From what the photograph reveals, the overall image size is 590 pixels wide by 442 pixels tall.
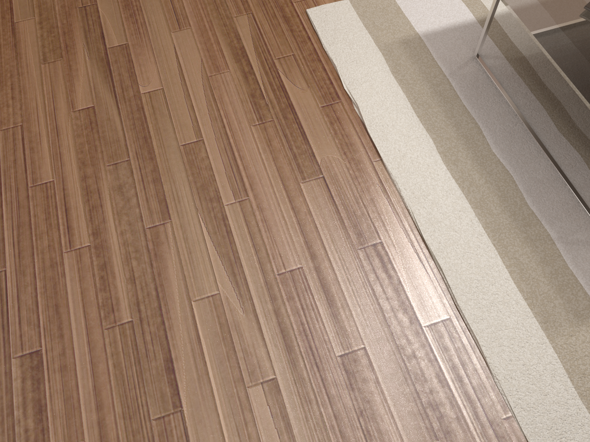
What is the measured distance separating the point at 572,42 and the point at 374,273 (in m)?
0.94

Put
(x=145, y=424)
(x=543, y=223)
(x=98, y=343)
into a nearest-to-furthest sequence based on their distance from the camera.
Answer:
(x=145, y=424) < (x=98, y=343) < (x=543, y=223)

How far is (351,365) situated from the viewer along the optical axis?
1387 mm

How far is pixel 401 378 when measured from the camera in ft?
4.48

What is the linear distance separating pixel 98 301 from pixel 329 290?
678 millimetres

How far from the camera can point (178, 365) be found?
140 cm

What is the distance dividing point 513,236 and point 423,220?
0.89 ft

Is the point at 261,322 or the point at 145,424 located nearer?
the point at 145,424

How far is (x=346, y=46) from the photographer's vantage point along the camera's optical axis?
197 centimetres

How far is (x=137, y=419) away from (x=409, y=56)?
5.06ft

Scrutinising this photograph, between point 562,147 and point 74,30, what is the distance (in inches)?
75.0

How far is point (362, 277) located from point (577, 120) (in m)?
0.96

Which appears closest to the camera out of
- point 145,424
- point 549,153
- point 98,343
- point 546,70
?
point 145,424

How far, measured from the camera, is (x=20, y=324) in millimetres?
1471

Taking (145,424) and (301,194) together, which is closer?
(145,424)

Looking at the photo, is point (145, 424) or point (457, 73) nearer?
point (145, 424)

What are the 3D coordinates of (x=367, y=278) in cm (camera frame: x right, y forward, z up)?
(22, 151, -17)

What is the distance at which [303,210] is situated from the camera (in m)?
1.63

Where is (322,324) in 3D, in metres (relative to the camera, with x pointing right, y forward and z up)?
(0.08, 1.44, -0.29)

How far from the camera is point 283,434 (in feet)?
4.29

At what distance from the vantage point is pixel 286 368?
139 centimetres

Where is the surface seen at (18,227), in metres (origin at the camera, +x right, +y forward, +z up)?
(-0.88, 1.63, -0.02)

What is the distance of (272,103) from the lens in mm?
1853
